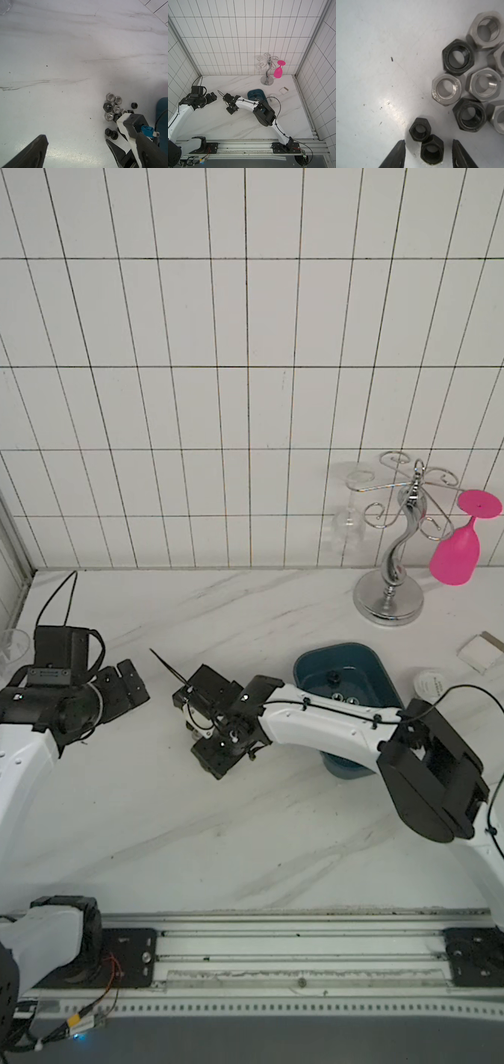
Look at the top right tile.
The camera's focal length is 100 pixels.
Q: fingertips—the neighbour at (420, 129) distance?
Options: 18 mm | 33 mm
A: 18 mm
